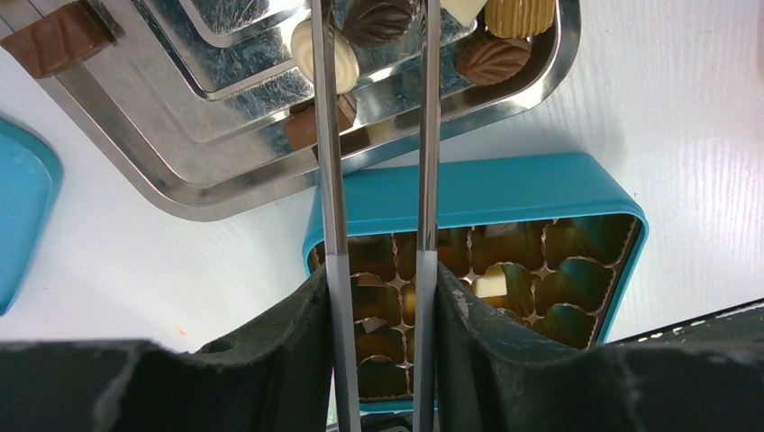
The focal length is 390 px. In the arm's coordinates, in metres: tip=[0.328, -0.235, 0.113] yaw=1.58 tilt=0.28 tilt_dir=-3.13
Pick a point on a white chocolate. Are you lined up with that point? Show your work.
White chocolate: at (346, 62)
Spot straight below the gripper: (383, 159)
Gap right in the image ≈ -0.018 m
Gap up in the image ≈ 0.054 m
Image right, in the arm's axes = (cos(yaw), sin(yaw)) = (cos(1.58), sin(1.58)) = (-0.009, 1.000)
Image up, in the arm's axes = (-sin(yaw), cos(yaw)) = (-1.000, -0.009)
Move = gap right × image right + gap up × image up = -0.018 × (-0.009, 1.000) + 0.054 × (-1.000, -0.009) = (-0.054, -0.018) m
New position = tip + move = (0.328, -0.235) + (-0.054, -0.018) = (0.274, -0.253) m
Distance to move = √((-0.054)² + (-0.018)²) = 0.057 m
Lined up (within 0.02 m)? 0.057 ≥ 0.02, so no
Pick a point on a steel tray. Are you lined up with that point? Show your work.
Steel tray: at (181, 96)
Spot straight below the gripper: (383, 159)
Gap right in the image ≈ -0.109 m
Gap up in the image ≈ 0.035 m
Image right, in the arm's axes = (cos(yaw), sin(yaw)) = (cos(1.58), sin(1.58)) = (-0.009, 1.000)
Image up, in the arm's axes = (-sin(yaw), cos(yaw)) = (-1.000, -0.009)
Move = gap right × image right + gap up × image up = -0.109 × (-0.009, 1.000) + 0.035 × (-1.000, -0.009) = (-0.034, -0.109) m
New position = tip + move = (0.328, -0.235) + (-0.034, -0.109) = (0.294, -0.344) m
Distance to move = √((-0.034)² + (-0.109)²) = 0.114 m
Lined up (within 0.02 m)? 0.114 ≥ 0.02, so no
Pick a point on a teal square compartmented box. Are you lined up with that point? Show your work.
Teal square compartmented box: at (526, 197)
Spot straight below the gripper: (383, 159)
Gap right in the image ≈ 0.074 m
Gap up in the image ≈ -0.006 m
Image right, in the arm's axes = (cos(yaw), sin(yaw)) = (cos(1.58), sin(1.58)) = (-0.009, 1.000)
Image up, in the arm's axes = (-sin(yaw), cos(yaw)) = (-1.000, -0.009)
Move = gap right × image right + gap up × image up = 0.074 × (-0.009, 1.000) + (-0.006) × (-1.000, -0.009) = (0.005, 0.074) m
New position = tip + move = (0.328, -0.235) + (0.005, 0.074) = (0.333, -0.161) m
Distance to move = √(0.005² + 0.074²) = 0.074 m
Lined up (within 0.02 m)? 0.074 ≥ 0.02, so no
